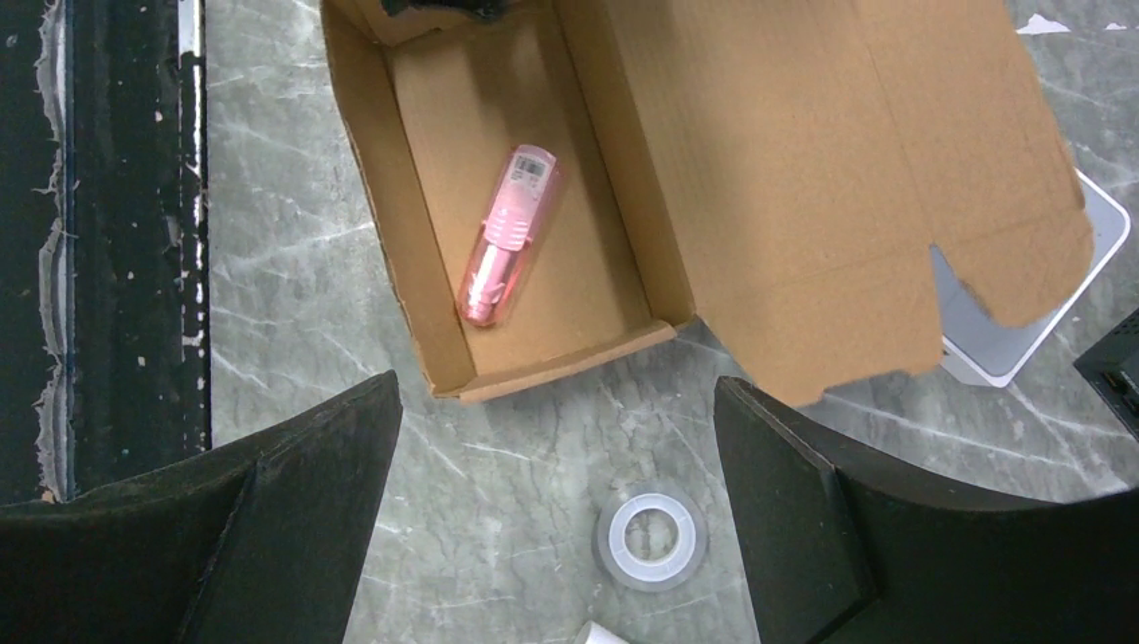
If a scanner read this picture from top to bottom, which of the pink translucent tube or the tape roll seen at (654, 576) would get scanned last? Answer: The tape roll
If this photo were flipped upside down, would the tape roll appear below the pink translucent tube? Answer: No
